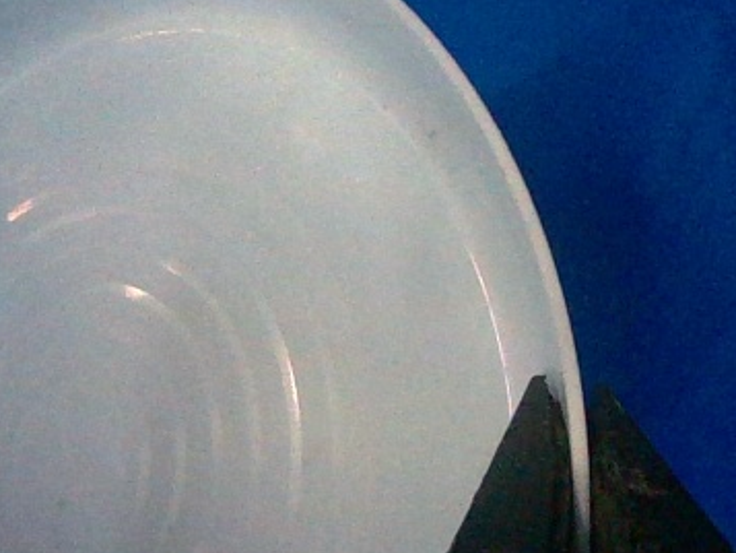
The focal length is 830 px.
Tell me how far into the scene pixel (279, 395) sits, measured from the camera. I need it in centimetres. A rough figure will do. It's 13 cm away.
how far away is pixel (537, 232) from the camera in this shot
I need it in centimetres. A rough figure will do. Around 9 cm.
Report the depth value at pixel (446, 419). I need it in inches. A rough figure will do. Roughly 4 in.
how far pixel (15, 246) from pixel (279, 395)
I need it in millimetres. It's about 60 mm.
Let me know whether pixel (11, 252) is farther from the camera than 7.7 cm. yep
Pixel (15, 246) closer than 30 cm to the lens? yep
